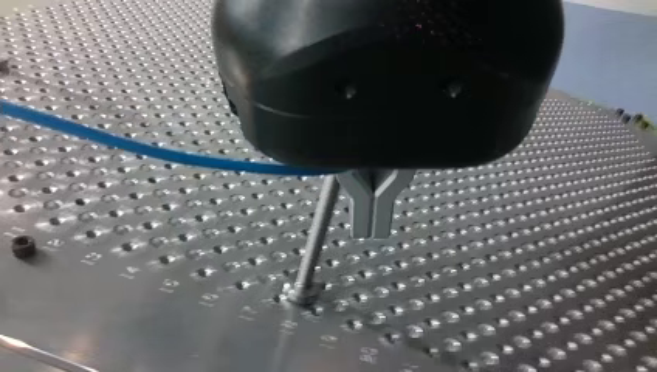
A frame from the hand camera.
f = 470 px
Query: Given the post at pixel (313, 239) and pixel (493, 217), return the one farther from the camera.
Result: Probably pixel (493, 217).
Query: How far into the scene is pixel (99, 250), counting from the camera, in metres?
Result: Roughly 0.236 metres from the viewpoint.
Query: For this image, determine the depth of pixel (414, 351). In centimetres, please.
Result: Its depth is about 23.4 centimetres.
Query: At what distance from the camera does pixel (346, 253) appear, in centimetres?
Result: 28.3 centimetres from the camera.
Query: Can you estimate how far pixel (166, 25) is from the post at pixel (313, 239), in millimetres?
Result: My estimate is 422 millimetres.
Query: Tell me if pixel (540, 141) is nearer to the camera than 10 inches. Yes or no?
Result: no
